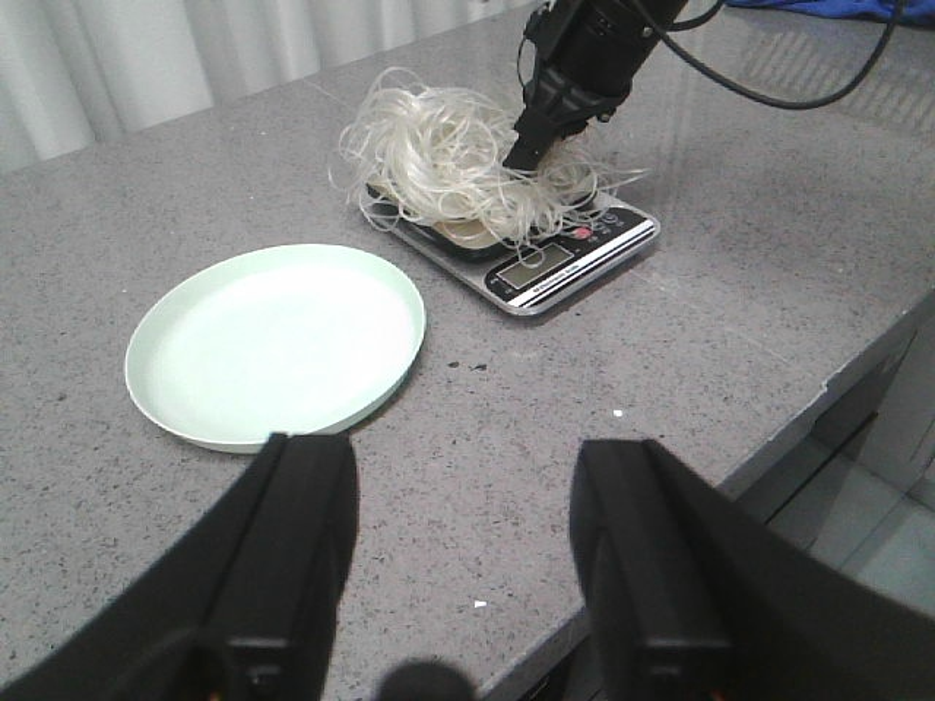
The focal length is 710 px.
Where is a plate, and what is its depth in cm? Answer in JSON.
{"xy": [289, 339], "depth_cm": 46.3}
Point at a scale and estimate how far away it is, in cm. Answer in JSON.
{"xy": [570, 259], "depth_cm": 48.9}
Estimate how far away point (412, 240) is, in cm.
51.0
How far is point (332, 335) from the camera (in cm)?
46.3
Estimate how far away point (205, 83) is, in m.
0.749
